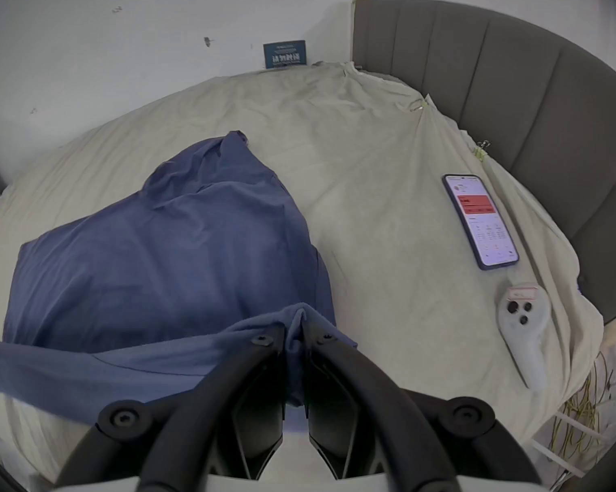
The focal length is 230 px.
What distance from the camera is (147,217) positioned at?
284mm

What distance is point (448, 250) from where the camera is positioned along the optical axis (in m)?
0.258

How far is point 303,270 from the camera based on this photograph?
0.761 feet

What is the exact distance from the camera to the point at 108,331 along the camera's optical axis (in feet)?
0.639

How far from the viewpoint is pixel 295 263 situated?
236 mm

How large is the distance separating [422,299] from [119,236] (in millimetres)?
409

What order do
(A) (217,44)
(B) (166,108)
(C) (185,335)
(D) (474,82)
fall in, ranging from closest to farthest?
(C) (185,335) < (D) (474,82) < (B) (166,108) < (A) (217,44)

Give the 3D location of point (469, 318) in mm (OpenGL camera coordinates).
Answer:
(181, -85, -212)

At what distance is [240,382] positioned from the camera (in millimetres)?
63

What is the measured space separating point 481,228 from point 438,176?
11.0 centimetres

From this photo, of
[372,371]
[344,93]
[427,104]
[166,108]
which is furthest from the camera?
[166,108]

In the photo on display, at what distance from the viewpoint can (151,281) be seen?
230 millimetres

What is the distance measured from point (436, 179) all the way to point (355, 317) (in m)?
0.250

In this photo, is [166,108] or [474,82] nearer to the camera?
[474,82]

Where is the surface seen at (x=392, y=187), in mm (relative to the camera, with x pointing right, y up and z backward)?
(121, 82, -308)

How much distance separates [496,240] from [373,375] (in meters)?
0.310

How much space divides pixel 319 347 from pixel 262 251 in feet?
0.565

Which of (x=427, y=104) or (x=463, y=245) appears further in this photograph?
(x=427, y=104)

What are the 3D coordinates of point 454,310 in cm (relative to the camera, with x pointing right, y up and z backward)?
(16.3, -7.4, -21.9)

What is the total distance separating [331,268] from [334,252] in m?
0.020

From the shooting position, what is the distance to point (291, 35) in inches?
26.06

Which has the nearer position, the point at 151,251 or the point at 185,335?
the point at 185,335

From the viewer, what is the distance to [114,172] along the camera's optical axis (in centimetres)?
37.4
